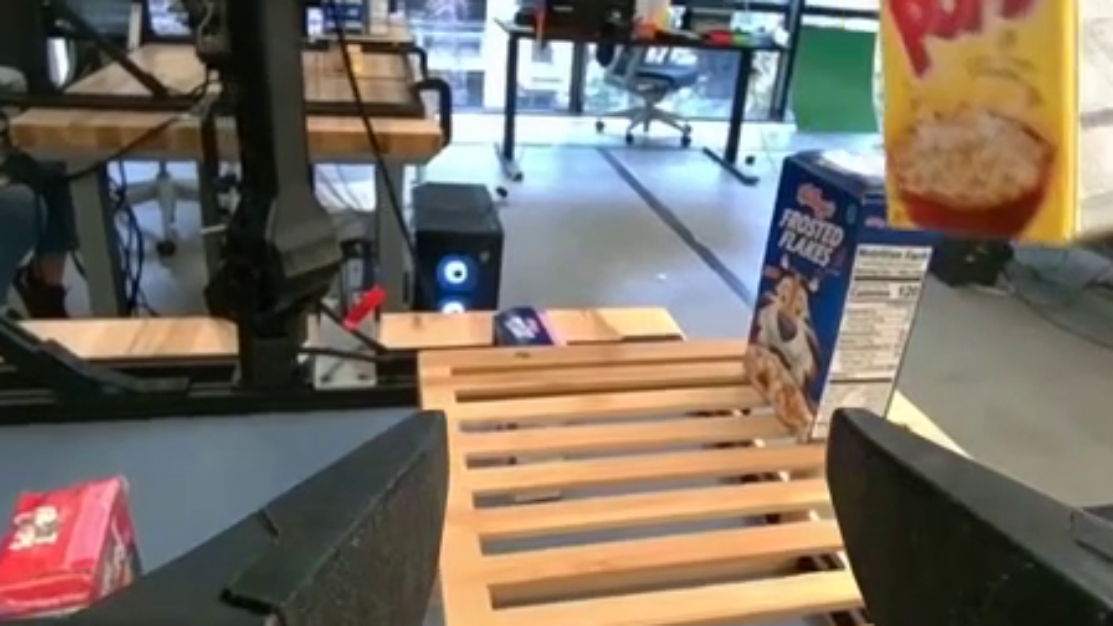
Which way should the camera pan to push the blue box @ (835,321) out of the frame as quickly as possible: right or left?
=> Left.
If you cut the picture in two and binned the half without the blue box @ (835,321), which half, right or left, did you bin?
=> Left.
